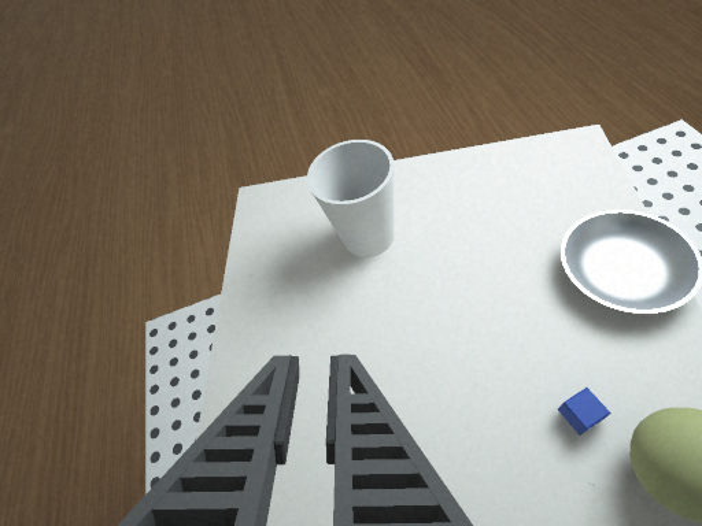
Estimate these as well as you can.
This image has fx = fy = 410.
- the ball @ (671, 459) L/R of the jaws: right
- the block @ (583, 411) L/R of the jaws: right
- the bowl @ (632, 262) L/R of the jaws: right
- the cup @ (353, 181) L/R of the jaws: right
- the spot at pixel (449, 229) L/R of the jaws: right
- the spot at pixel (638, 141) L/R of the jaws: right
